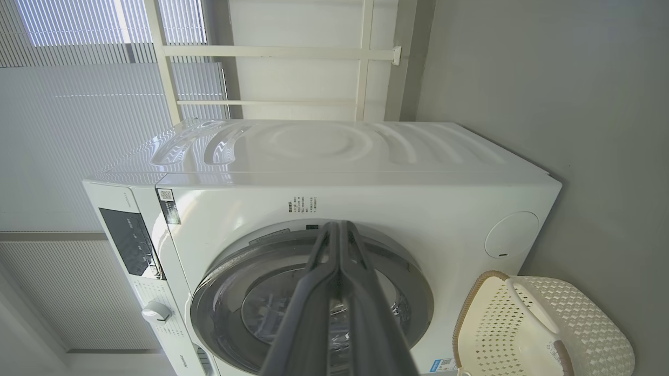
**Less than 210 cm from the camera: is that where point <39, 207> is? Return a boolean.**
true

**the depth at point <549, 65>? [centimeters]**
48.0

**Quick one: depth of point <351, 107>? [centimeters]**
114.0

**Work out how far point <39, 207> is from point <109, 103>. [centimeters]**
77.9

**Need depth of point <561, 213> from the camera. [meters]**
0.448

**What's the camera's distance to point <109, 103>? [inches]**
44.1

